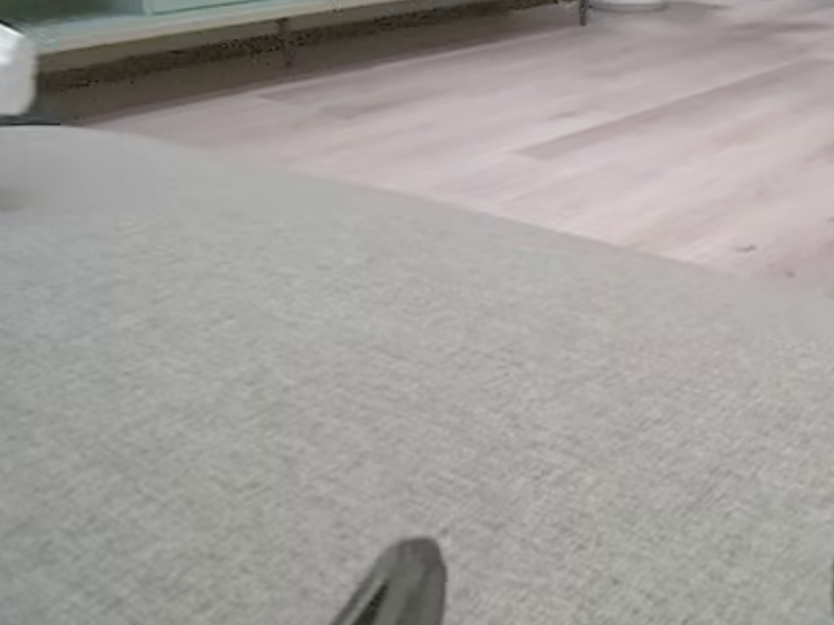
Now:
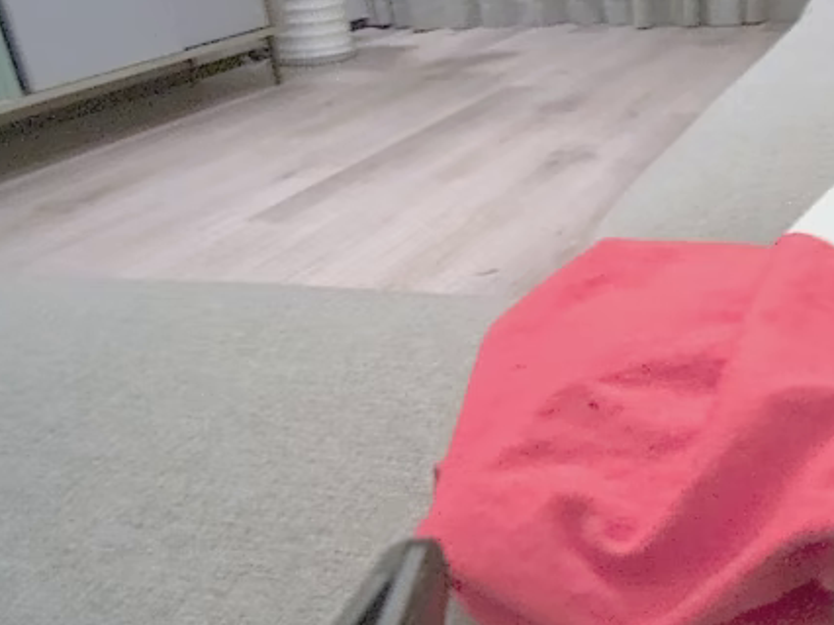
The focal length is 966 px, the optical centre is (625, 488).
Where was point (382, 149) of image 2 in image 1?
[667, 103]
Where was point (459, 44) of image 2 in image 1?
[773, 9]
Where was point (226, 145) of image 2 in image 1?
[515, 77]
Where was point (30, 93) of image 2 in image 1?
out of view
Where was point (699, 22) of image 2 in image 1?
out of view
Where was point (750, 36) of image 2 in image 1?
out of view
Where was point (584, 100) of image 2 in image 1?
out of view
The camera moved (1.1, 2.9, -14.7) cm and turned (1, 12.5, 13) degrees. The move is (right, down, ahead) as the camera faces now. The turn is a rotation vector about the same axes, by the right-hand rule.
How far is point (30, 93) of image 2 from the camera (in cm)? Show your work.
Match in image 1: out of view, so can't triangulate
Estimated depth ≈ 213.0 cm
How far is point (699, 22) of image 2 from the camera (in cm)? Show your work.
Match in image 1: out of view, so can't triangulate
Estimated depth ≈ 347.6 cm
